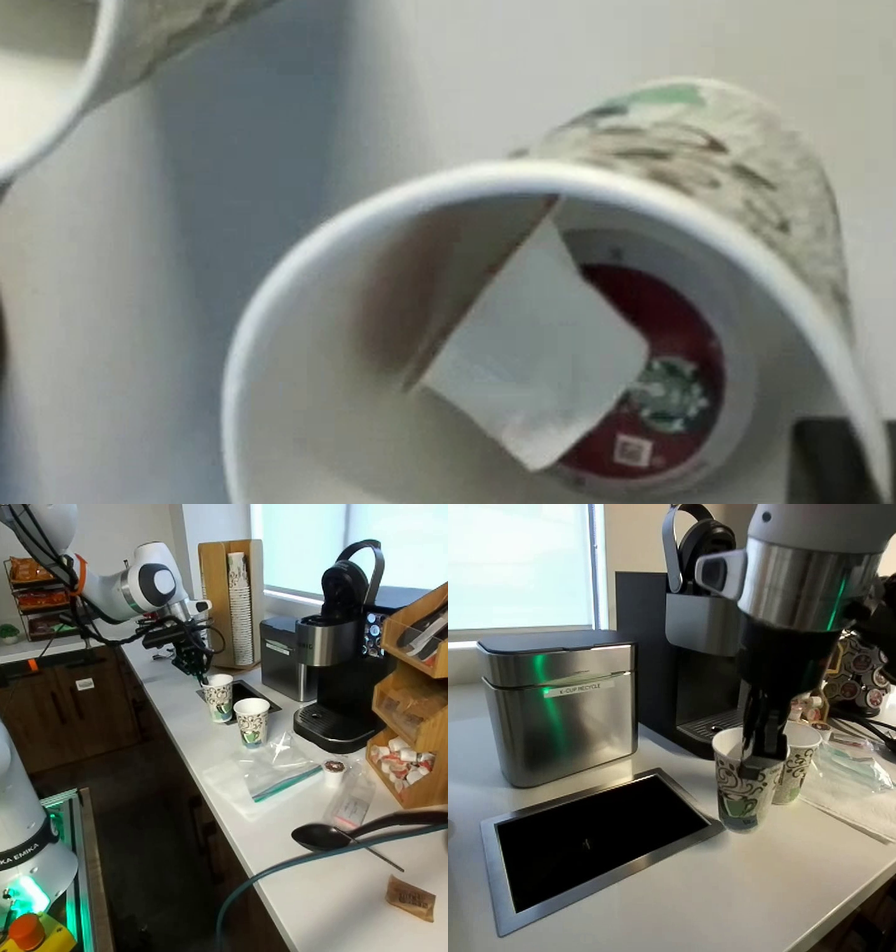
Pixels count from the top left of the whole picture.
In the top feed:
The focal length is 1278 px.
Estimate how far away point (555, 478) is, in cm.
23.1
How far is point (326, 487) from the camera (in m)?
0.199
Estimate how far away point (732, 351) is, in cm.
21.6
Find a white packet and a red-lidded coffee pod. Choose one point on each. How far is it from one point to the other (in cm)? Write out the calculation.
White packet: pixel (539, 349), depth ≈ 20.8 cm
Red-lidded coffee pod: pixel (668, 397), depth ≈ 22.0 cm
Difference across the image ≈ 2.3 cm
Depth difference = 22.0 - 20.8 = 1.2 cm
Distance = sqrt(difference across the image^2 + depth difference^2) = sqrt(2.3^2 + 1.2^2) = 2.6 cm
